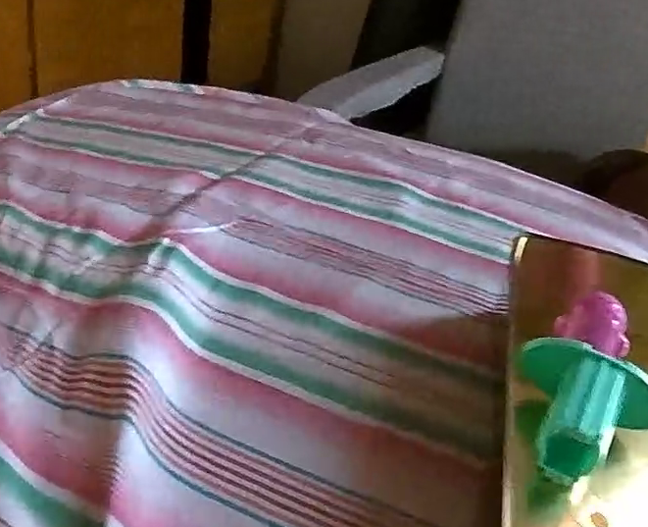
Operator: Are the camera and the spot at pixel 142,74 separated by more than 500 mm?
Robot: Yes.
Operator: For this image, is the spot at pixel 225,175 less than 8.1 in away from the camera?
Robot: No.
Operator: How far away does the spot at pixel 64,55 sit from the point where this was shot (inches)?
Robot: Approximately 35.2 in.
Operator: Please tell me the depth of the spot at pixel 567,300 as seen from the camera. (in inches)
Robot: 13.4 in.
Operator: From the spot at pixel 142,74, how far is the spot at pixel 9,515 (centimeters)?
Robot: Roughly 101.3 cm.
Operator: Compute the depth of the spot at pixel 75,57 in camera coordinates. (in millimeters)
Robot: Approximately 920 mm.
